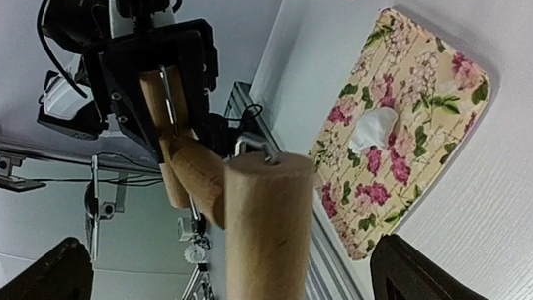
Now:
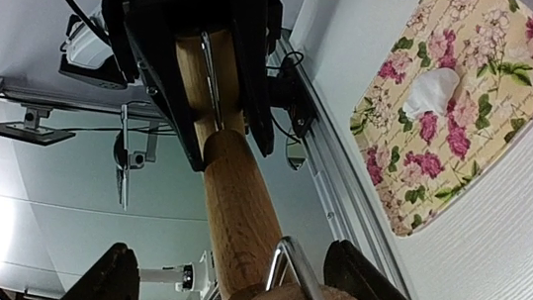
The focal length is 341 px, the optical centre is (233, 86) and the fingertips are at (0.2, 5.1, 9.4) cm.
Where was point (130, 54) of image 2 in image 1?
[104, 92]
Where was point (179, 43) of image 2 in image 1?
[142, 77]
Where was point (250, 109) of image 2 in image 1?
[197, 125]
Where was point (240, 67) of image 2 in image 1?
[187, 93]
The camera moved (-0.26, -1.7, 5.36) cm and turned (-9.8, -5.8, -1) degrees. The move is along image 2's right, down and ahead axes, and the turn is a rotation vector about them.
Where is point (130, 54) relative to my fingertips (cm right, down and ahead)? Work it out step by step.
Match in image 1: (104, 92)
Lens distortion: too large to triangulate
Depth ≈ 19.7 cm
Right of the camera ≈ -6.2 cm
Down from the camera ≈ -1.9 cm
From the fingertips = (right, down, depth) − fingertips = (-6.2, -1.9, 19.7) − (0.2, 5.1, 9.4) = (-6.4, -7.0, 10.3) cm
If I closed now, would that point be between the fingertips? no
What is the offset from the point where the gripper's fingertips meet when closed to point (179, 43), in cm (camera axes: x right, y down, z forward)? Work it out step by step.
Match in image 1: (142, 77)
Lens distortion: too large to triangulate
Depth ≈ 15.7 cm
Right of the camera = (x − centre x) × depth / focal length = (179 − 233) × 15.7 / 341 = -2.5 cm
Down from the camera = (y − centre y) × depth / focal length = (43 − 86) × 15.7 / 341 = -2.0 cm
From the fingertips = (right, down, depth) − fingertips = (-2.5, -2.0, 15.7) − (0.2, 5.1, 9.4) = (-2.7, -7.1, 6.3) cm
If I closed now, would that point be between the fingertips? no
